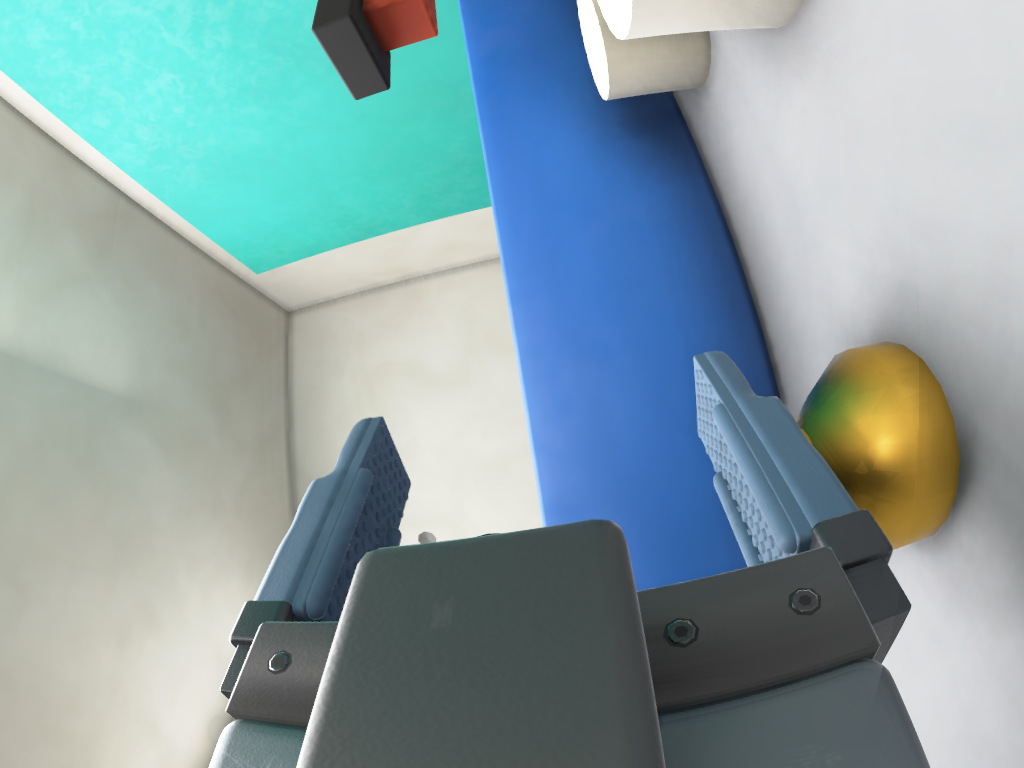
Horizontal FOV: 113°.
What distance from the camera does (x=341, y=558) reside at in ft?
0.35

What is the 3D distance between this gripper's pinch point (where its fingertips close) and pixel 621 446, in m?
0.08

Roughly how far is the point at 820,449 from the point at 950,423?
0.118 ft

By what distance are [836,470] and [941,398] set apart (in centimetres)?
3.4

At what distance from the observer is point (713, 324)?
22.8 cm

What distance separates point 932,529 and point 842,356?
2.17 inches

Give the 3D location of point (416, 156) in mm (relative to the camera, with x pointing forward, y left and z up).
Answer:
(1359, 271, 645)

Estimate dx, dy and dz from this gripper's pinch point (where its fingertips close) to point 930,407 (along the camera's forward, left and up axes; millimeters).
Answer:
(-60, -92, 7)

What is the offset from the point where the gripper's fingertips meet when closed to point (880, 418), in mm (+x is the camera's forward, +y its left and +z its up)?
(-54, -80, 4)

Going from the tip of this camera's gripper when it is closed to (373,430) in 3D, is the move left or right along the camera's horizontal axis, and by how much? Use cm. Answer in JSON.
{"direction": "left", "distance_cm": 5.1}

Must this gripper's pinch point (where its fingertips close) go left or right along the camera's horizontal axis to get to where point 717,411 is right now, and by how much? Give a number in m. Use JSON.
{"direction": "right", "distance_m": 0.041}

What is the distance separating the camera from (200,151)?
3.708ft

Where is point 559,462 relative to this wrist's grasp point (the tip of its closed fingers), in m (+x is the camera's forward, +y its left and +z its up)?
(0.069, -0.012, -0.022)

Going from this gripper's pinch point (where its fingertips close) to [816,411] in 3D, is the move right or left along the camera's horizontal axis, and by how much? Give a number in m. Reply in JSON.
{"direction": "right", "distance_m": 0.072}

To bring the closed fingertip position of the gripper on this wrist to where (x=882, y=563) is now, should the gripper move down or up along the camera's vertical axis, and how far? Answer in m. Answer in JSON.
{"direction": "down", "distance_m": 0.018}

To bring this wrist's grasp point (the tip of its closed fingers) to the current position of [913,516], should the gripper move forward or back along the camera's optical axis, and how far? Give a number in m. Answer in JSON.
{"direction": "back", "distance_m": 0.060}

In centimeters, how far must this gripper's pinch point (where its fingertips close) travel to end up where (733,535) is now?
11.3

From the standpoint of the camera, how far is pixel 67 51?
2.226 ft

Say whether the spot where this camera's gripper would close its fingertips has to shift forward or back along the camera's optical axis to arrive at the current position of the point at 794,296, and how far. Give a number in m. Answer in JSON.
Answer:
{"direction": "forward", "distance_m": 0.026}

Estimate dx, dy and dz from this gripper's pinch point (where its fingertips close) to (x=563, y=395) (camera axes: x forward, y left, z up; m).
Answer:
(0.076, -0.014, 0.007)
